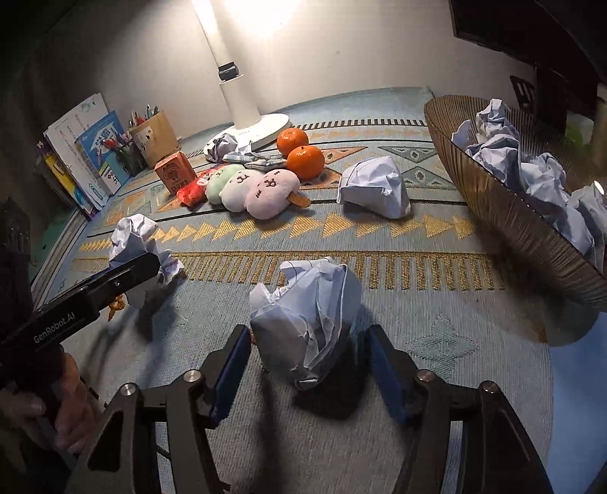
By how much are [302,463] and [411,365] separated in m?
0.08

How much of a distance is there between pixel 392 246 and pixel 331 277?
0.242ft

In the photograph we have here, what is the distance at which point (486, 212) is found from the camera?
0.10m

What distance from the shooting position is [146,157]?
0.41 metres

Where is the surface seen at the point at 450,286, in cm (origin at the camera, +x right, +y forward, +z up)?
(9.5, 13.2, -1.1)

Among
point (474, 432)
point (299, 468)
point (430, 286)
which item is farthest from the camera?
point (430, 286)

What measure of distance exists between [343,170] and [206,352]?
0.709ft

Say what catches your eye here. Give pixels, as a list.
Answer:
- ribbed bowl (505, 213)

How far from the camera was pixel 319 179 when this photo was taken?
0.23 m

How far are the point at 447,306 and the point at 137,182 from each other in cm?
62.7

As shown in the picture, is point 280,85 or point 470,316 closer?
point 470,316

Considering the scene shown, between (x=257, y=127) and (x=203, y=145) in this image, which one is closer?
(x=257, y=127)

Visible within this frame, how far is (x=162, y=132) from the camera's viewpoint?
0.39 metres

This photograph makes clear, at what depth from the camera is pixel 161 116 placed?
0.37m

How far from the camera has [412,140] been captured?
249mm

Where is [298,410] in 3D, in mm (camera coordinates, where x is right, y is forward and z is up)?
(-4, 112, -78)

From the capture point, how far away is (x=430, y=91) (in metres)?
0.28

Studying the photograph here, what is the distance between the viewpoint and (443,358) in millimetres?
109
